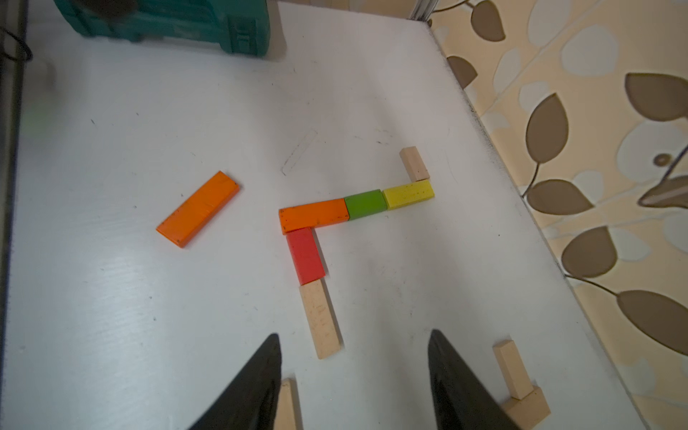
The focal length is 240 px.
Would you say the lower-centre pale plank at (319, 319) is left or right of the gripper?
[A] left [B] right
[A]
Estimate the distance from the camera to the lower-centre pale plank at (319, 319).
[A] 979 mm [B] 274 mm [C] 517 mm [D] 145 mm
[B]
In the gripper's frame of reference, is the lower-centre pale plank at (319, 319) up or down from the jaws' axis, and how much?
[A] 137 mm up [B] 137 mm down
[B]
